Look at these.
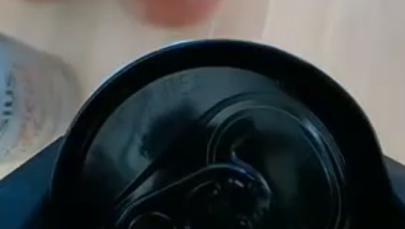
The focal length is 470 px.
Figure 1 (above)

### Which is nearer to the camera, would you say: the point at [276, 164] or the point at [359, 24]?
The point at [276, 164].

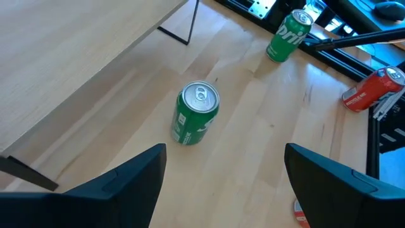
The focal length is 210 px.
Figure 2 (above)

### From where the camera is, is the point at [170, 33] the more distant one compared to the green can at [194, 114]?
Yes.

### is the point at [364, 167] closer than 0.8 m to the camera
Yes.

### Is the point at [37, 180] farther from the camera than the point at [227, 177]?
No.

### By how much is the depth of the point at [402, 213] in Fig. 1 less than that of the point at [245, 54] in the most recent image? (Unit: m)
0.470 m.

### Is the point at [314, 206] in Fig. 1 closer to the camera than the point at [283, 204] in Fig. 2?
Yes.

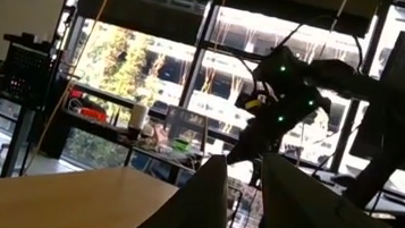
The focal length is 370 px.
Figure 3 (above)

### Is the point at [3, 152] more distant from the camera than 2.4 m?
Yes.

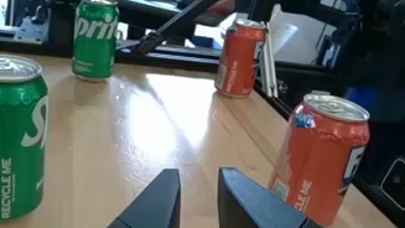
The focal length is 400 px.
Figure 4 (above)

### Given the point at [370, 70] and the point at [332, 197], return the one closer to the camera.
The point at [332, 197].

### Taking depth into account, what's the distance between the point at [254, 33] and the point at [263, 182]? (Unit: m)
0.278 m.

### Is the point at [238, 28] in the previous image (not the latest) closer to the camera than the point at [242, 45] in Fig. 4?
No.

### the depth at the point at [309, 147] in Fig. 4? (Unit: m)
0.341 m.

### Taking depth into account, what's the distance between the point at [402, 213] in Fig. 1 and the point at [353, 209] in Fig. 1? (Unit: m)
0.009 m.

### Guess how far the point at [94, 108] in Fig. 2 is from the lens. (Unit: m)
0.377 m.

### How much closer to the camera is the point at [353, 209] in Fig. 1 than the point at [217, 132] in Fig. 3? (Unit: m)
3.603 m.

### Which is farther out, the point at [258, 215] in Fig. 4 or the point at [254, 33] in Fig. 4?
The point at [254, 33] in Fig. 4.

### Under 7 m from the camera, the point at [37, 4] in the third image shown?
Yes.

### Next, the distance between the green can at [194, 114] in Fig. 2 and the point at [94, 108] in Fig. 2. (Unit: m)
0.211 m.

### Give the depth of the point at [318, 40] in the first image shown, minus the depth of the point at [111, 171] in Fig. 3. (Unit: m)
-0.144 m.

